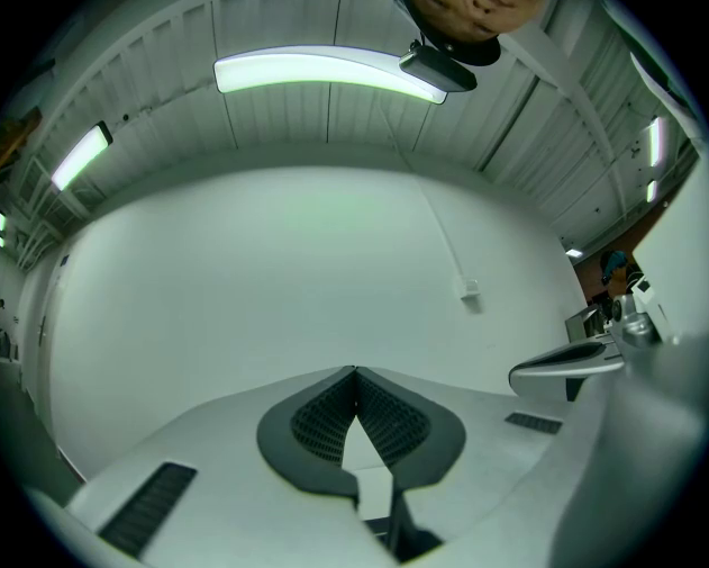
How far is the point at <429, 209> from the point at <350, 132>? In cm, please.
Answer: roughly 93.9 cm
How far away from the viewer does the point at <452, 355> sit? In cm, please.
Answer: roughly 56.1 cm
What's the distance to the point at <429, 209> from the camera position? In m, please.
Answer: roughly 0.889 m
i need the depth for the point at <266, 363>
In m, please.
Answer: roughly 0.483 m
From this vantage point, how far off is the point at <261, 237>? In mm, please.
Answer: roughly 673 mm
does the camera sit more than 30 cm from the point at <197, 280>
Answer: yes
